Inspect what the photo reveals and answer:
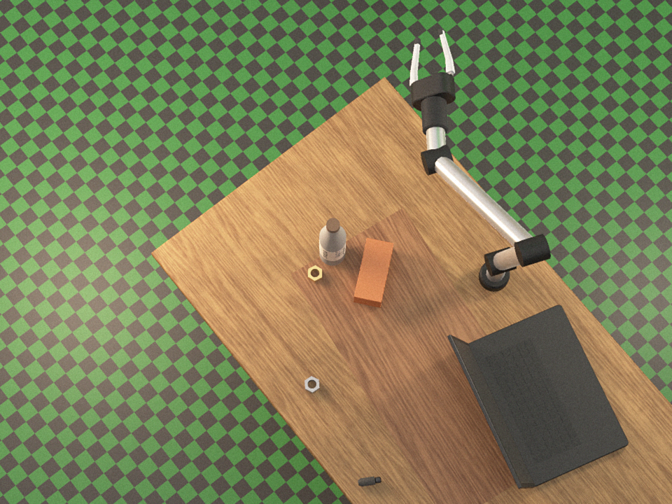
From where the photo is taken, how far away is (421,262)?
3444mm

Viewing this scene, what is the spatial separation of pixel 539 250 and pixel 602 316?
1251mm

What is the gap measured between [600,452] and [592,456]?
0.02 metres

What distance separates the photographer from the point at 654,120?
4279 mm

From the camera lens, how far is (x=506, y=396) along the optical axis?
334.7 centimetres

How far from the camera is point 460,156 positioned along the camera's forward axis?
13.927 ft

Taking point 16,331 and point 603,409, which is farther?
point 16,331

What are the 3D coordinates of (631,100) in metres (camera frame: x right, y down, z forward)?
(0.852, -0.438, 4.296)

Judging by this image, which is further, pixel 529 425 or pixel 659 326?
pixel 659 326

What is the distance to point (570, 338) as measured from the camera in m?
3.39

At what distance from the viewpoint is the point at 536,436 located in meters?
3.32

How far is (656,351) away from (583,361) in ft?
2.60

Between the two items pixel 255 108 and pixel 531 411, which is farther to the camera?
pixel 255 108

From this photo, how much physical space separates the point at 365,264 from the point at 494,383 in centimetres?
39.7

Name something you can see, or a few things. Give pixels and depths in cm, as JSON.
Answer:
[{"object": "box", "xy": [373, 272], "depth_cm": 338.1}, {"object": "plug", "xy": [369, 481], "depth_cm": 328.8}]

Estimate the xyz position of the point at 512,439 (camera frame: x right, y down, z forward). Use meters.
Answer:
(0.390, 0.415, 3.296)

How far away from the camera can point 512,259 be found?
3.07 m

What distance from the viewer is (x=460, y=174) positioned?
3.11 metres
